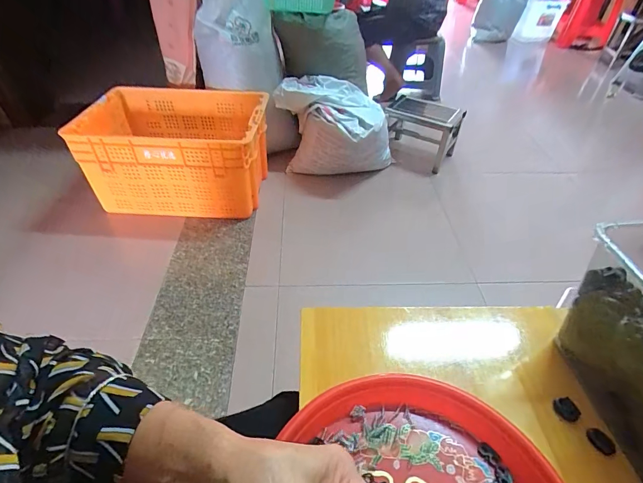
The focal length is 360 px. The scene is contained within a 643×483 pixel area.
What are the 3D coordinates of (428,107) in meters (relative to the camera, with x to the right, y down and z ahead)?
(0.522, -0.650, 1.766)

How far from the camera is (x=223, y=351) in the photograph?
0.937m

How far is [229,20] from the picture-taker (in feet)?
4.091

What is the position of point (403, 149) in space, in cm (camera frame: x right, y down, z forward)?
(41.1, -46.1, 181.5)

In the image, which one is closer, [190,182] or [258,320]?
[258,320]

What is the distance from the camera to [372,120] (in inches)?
53.71

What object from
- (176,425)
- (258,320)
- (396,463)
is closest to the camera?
(176,425)

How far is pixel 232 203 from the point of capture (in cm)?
123.2

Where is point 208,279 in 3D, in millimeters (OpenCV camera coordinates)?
(-348, 116, 1114)

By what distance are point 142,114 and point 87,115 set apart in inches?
10.20

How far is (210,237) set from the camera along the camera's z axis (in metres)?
1.259

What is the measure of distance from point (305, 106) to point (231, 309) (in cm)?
81.3

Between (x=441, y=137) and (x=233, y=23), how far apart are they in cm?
94.9

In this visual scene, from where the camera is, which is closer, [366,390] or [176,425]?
[176,425]

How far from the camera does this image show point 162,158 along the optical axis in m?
1.119

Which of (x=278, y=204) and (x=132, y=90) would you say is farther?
(x=278, y=204)

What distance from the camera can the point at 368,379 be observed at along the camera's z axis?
330mm

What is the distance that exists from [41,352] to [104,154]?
39.66 inches

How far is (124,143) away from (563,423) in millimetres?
1200

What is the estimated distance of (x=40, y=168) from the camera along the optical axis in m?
1.640

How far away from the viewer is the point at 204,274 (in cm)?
112.4

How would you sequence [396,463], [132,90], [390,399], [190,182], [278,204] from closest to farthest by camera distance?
[396,463] < [390,399] < [190,182] < [132,90] < [278,204]

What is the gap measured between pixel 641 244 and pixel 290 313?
4.151 ft
